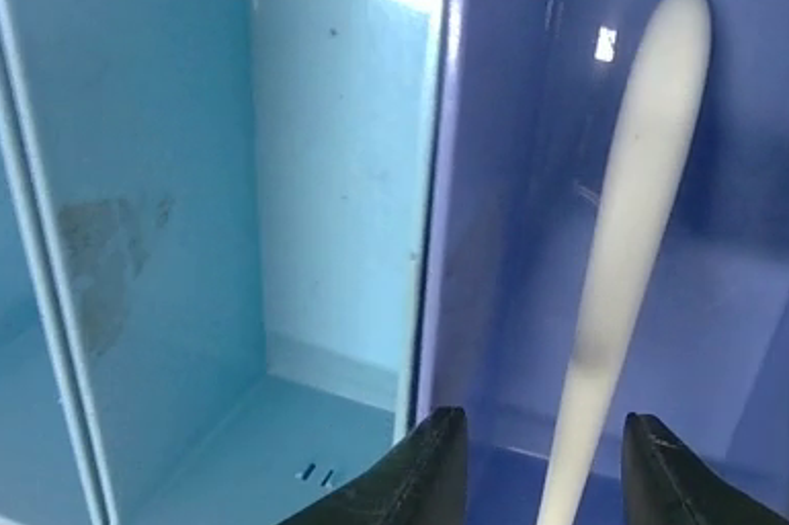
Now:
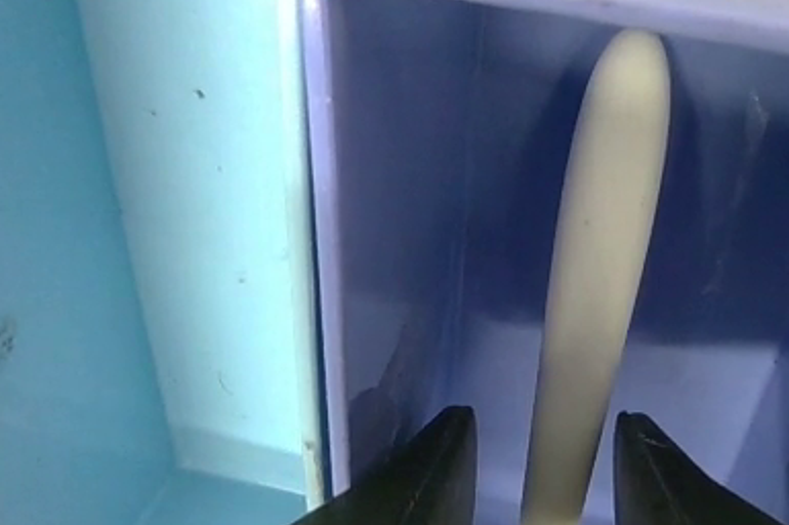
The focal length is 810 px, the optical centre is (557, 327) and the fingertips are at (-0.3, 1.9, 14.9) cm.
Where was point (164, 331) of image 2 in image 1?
[274, 241]
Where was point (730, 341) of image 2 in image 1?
[759, 257]
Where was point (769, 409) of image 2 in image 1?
out of view
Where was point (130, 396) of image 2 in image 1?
[240, 294]
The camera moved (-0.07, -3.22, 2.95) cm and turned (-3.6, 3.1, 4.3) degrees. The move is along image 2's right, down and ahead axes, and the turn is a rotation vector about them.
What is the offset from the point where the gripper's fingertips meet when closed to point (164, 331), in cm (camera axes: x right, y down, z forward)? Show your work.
In image 1: (274, 241)
Lens distortion: small
Corrected for the turn = (274, 241) rotated by (3.6, -3.1, -4.3) degrees = (214, 211)
Disparity in y = 211 − 331 = -120 px
Pixels from centre = 211 − 327 = -116 px
Depth = (focal length × move down − pixels from centre × move ahead) ÷ disparity = (810 × (-3.22) − (-116) × 2.95) ÷ (-120) = (-2608.2 − (-342.2)) ÷ (-120) = -2266 ÷ (-120) = 18.9 cm
Right of the camera = (x − centre x) × depth ÷ focal length = (164 − 557) × 18.9 ÷ 810 = -9.2 cm
Down from the camera = (y − centre y) × depth ÷ focal length = (331 − 327) × 18.9 ÷ 810 = 0.1 cm
From the fingertips = (right, down, depth) − fingertips = (-9.2, 0.1, 18.9) − (-0.3, 1.9, 14.9) = (-8.9, -1.8, 4.0) cm
Is that point where the fingertips would close? no
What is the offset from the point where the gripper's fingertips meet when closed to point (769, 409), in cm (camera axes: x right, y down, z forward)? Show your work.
In image 1: out of view, so can't triangulate
Estimated depth ≈ 16.6 cm
Right of the camera = (x − centre x) × depth ÷ focal length = (769 − 557) × 16.6 ÷ 810 = 4.3 cm
Down from the camera = (y − centre y) × depth ÷ focal length = (409 − 327) × 16.6 ÷ 810 = 1.7 cm
From the fingertips = (right, down, depth) − fingertips = (4.3, 1.7, 16.6) − (-0.3, 1.9, 14.9) = (4.6, -0.2, 1.7) cm
Is that point where the fingertips would close? maybe
